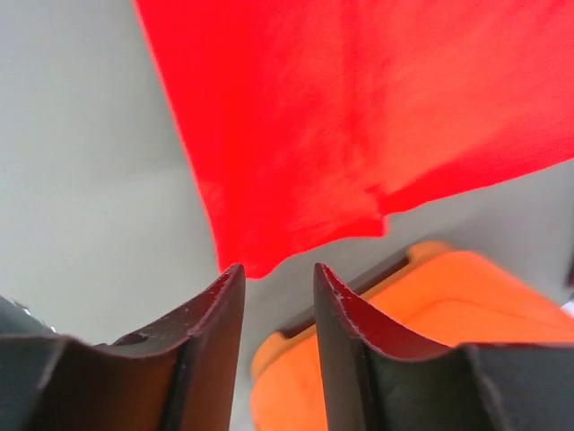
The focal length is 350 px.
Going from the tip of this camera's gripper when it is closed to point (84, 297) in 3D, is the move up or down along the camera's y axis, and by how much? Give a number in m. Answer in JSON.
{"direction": "down", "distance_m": 0.029}

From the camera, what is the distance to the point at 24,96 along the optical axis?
0.154 m

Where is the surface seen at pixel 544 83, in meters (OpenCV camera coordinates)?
(0.196, -0.103, 0.264)

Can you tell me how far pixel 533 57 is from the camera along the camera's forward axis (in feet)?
0.814

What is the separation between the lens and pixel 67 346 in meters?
0.033

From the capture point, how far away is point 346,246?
10.89 inches

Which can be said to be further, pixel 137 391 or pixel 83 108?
pixel 83 108

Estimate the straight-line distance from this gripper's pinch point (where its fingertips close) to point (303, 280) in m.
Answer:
0.135

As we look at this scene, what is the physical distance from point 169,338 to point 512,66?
0.934ft

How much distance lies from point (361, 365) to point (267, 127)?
0.160m

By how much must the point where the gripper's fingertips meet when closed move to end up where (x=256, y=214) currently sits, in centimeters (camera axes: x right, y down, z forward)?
(-1.6, -2.3, 7.7)

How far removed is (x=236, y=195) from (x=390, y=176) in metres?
0.115

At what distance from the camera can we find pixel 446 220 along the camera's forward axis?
0.305 m

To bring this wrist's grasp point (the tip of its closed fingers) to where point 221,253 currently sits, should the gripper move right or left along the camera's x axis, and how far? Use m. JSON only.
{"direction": "left", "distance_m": 0.039}

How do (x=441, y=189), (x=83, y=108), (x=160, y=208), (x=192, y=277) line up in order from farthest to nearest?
(x=441, y=189) → (x=192, y=277) → (x=160, y=208) → (x=83, y=108)

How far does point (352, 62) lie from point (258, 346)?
9.11 inches

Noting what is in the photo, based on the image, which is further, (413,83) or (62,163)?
(413,83)

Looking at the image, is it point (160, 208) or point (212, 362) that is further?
point (160, 208)

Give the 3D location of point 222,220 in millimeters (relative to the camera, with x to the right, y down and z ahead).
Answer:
(-40, 1, 219)

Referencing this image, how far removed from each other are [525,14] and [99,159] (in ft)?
0.904

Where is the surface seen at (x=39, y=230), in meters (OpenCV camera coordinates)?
(-0.132, 0.006, 0.186)

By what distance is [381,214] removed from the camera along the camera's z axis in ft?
0.870

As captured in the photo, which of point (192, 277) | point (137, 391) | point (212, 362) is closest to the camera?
point (137, 391)

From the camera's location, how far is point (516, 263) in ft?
1.272

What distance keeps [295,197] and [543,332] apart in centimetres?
17.2

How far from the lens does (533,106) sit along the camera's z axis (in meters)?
0.273

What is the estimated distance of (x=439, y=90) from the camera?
0.763 ft
